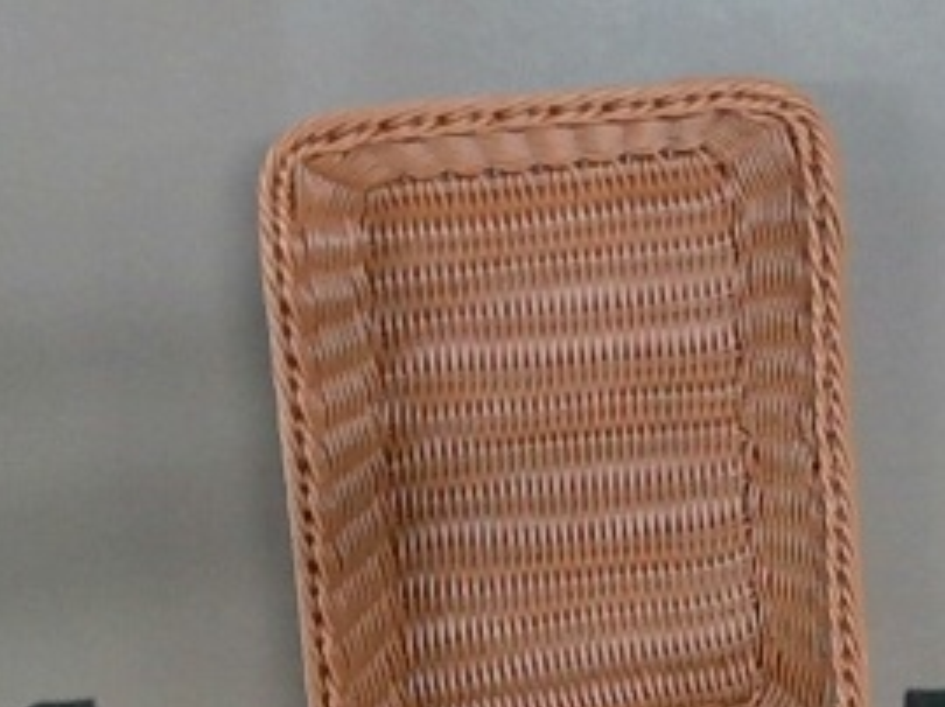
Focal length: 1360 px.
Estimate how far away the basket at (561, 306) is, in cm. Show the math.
Actual span: about 24.0 cm
Edges: (292, 500), (847, 455)
Apparent span = sqrt((847 - 292)^2 + (500 - 455)^2) = 557 px
Depth = focal length * actual span / apparent span = 1360 * 24.0 / 557 = 58.6 cm
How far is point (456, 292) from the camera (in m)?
0.629
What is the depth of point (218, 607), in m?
0.643
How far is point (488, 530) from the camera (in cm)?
64.2
